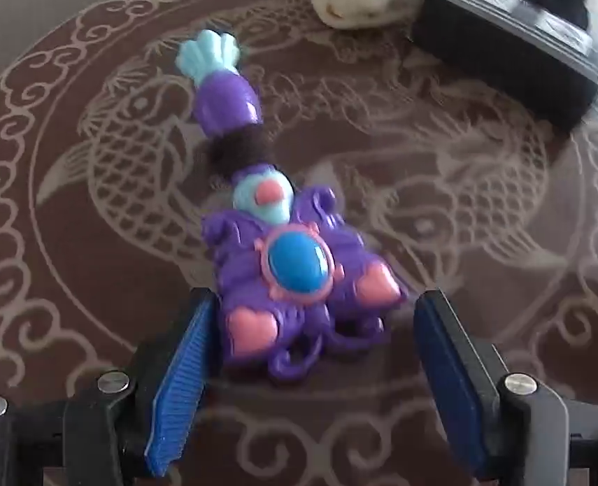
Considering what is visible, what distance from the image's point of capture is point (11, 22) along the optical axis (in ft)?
0.70

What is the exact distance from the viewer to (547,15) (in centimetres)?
18.1

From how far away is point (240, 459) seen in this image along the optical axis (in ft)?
0.36

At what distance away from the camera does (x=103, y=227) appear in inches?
5.65

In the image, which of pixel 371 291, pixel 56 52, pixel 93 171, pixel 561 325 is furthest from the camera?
pixel 56 52

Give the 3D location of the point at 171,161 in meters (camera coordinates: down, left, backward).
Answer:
(-0.031, 0.050, -0.160)

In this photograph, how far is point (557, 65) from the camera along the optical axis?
0.16 meters

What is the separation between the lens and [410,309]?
0.13 meters

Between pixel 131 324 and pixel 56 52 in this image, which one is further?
pixel 56 52

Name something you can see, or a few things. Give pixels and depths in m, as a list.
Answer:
- purple toy wand [295, 265]: 0.107 m

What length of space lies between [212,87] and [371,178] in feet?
0.22

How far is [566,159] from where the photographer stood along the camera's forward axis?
0.17 metres

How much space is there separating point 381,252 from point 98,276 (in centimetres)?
9.6

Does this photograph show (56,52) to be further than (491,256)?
Yes

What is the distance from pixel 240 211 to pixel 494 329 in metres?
0.09

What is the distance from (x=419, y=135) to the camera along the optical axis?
173mm

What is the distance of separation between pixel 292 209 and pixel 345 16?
0.434 feet

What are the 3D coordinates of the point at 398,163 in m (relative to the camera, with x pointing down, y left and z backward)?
(-0.031, -0.039, -0.165)
